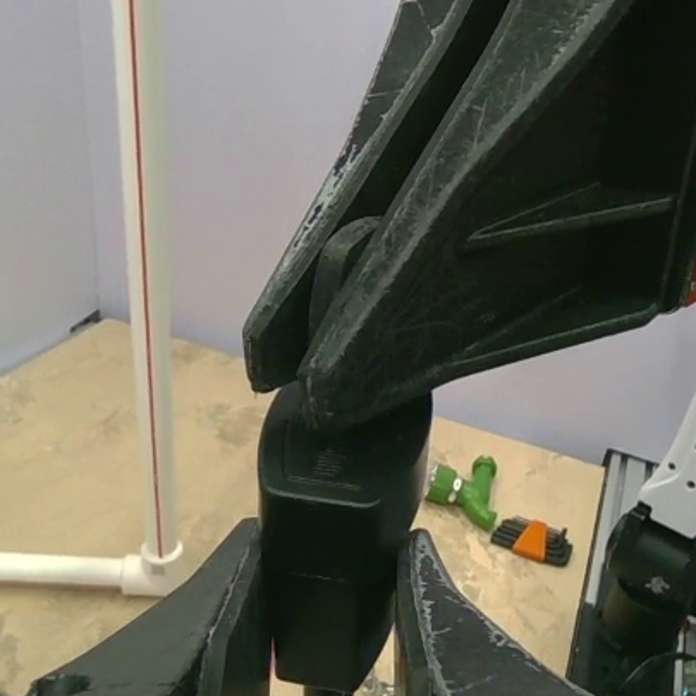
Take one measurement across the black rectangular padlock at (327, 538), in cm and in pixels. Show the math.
True size ≈ 2.4 cm
Edges: (259, 532), (405, 546)
Size in the image = sqrt((405 - 259)^2 + (546 - 532)^2) = 147 px
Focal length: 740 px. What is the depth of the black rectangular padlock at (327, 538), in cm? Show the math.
Depth = focal length * true size / size in the image = 740 * 2.4 / 147 = 12.1 cm
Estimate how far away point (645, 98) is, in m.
0.13
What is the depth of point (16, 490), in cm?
71.6
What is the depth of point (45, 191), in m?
0.91
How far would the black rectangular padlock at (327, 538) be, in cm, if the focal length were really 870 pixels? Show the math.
Depth = focal length * true size / size in the image = 870 * 2.4 / 147 = 14.2 cm
